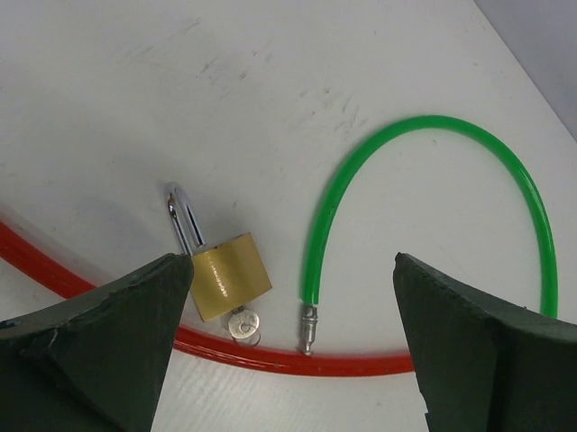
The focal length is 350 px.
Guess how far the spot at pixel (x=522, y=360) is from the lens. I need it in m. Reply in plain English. The spot at pixel (x=522, y=360) has a depth from the camera of 0.065 m.
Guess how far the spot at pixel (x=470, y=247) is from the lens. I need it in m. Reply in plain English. The spot at pixel (x=470, y=247) has a depth from the camera of 0.328 m.
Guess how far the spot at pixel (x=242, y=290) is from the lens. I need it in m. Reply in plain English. The spot at pixel (x=242, y=290) has a depth from the camera of 0.214 m.
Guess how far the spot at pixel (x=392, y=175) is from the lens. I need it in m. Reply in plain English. The spot at pixel (x=392, y=175) has a depth from the camera of 0.298 m.
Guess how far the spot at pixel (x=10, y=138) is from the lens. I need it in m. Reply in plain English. The spot at pixel (x=10, y=138) has a depth from the camera of 0.187 m.
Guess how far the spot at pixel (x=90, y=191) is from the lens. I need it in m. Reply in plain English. The spot at pixel (x=90, y=191) has a depth from the camera of 0.200 m.
